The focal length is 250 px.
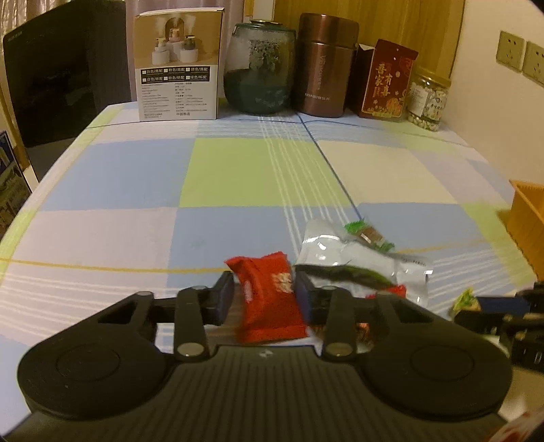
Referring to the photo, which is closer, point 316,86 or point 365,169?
point 365,169

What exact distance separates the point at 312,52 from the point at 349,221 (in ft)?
1.04

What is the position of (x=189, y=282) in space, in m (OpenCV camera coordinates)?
(-0.054, 0.048, 0.173)

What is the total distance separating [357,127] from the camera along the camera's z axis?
42.3 cm

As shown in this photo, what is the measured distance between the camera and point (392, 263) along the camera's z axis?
0.17 m

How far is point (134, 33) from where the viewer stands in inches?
10.52

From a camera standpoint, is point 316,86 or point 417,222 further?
point 316,86

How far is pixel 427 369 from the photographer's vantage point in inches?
1.77

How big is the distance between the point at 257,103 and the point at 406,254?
12.88 inches

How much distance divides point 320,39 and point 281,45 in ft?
0.24

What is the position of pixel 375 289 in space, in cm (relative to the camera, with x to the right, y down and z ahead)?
(8.3, 5.6, 17.3)

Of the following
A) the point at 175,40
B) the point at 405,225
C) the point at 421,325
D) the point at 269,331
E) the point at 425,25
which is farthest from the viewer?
the point at 425,25

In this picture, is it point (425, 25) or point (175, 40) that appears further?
point (425, 25)

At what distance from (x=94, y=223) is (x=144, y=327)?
0.18 metres

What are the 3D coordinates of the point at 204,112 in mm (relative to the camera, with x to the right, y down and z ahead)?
(-96, -165, 376)

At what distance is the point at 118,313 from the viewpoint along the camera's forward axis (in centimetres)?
7.8

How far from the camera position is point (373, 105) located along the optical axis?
1.456 ft

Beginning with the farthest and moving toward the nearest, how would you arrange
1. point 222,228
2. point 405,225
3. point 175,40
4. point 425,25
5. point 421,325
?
point 425,25, point 175,40, point 405,225, point 222,228, point 421,325

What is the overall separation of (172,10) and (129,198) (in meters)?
0.30

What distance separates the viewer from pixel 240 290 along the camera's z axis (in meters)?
0.17

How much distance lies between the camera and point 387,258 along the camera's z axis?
0.18 meters

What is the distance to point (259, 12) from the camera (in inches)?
20.54

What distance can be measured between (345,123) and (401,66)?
0.18 meters
